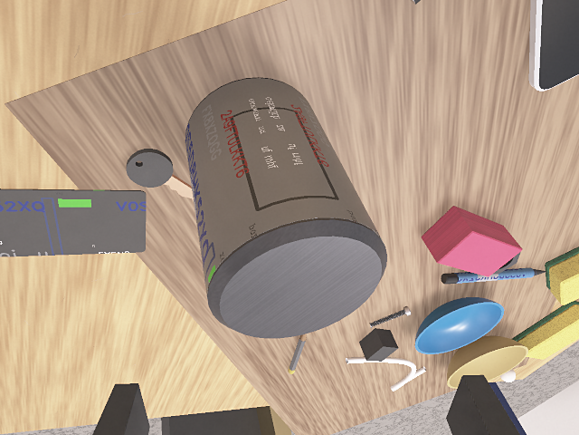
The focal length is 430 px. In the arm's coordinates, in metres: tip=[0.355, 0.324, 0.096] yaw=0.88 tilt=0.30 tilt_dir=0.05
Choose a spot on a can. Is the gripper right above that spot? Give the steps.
Can: pixel (276, 214)
Going straight down, the gripper lands at: (267, 273)
Error right in the picture ≈ 0.005 m
Error up in the picture ≈ 0.019 m
Picture right, in the arm's axes = (cos(yaw), sin(yaw)) = (cos(0.88), sin(0.88)) = (0.637, 0.771)
Picture up, in the arm's axes = (-sin(yaw), cos(yaw)) = (-0.771, 0.637)
Move = error right * picture right + error up * picture up = 0.005 * (0.637, 0.771) + 0.019 * (-0.771, 0.637) = (-0.011, 0.016) m
Goal = tip + move = (0.355, 0.324) + (-0.011, 0.016) = (0.344, 0.340) m
Distance to move = sqrt((-0.011)^2 + 0.016^2) = 0.019 m
Lined up (within 0.02 m)? 0.019 < 0.02, so yes
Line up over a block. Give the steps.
Block: pixel (470, 242)
Going straight down, the gripper lands at: (267, 273)
Error right in the picture ≈ 0.176 m
Error up in the picture ≈ -0.117 m (measured parallel to the ground, though from here the point appears above the landing spot)
Picture right, in the arm's axes = (cos(yaw), sin(yaw)) = (cos(0.88), sin(0.88)) = (0.637, 0.771)
Picture up, in the arm's axes = (-sin(yaw), cos(yaw)) = (-0.771, 0.637)
Move = error right * picture right + error up * picture up = 0.176 * (0.637, 0.771) + (-0.117) * (-0.771, 0.637) = (0.202, 0.061) m
Goal = tip + move = (0.355, 0.324) + (0.202, 0.061) = (0.557, 0.385) m
Distance to move = sqrt(0.202^2 + 0.061^2) = 0.211 m
Lined up before moving (within 0.02 m)? 0.211 >= 0.02, so no
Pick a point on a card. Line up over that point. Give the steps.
Card: pixel (71, 222)
Going straight down, the gripper lands at: (267, 273)
Error right in the picture ≈ -0.096 m
Error up in the picture ≈ -0.063 m (measured parallel to the ground, though from here the point appears above the landing spot)
Picture right, in the arm's axes = (cos(yaw), sin(yaw)) = (cos(0.88), sin(0.88)) = (0.637, 0.771)
Picture up, in the arm's axes = (-sin(yaw), cos(yaw)) = (-0.771, 0.637)
Move = error right * picture right + error up * picture up = -0.096 * (0.637, 0.771) + (-0.063) * (-0.771, 0.637) = (-0.013, -0.114) m
Goal = tip + move = (0.355, 0.324) + (-0.013, -0.114) = (0.342, 0.210) m
Distance to move = sqrt((-0.013)^2 + (-0.114)^2) = 0.115 m
Lined up before moving (within 0.02 m)? 0.115 >= 0.02, so no
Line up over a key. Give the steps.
Key: pixel (155, 171)
Going straight down, the gripper lands at: (267, 273)
Error right in the picture ≈ -0.041 m
Error up in the picture ≈ -0.032 m (measured parallel to the ground, though from here the point appears above the landing spot)
Picture right, in the arm's axes = (cos(yaw), sin(yaw)) = (cos(0.88), sin(0.88)) = (0.637, 0.771)
Picture up, in the arm's axes = (-sin(yaw), cos(yaw)) = (-0.771, 0.637)
Move = error right * picture right + error up * picture up = -0.041 * (0.637, 0.771) + (-0.032) * (-0.771, 0.637) = (-0.001, -0.052) m
Goal = tip + move = (0.355, 0.324) + (-0.001, -0.052) = (0.354, 0.272) m
Distance to move = sqrt((-0.001)^2 + (-0.052)^2) = 0.052 m
Lined up before moving (within 0.02 m)? 0.052 >= 0.02, so no
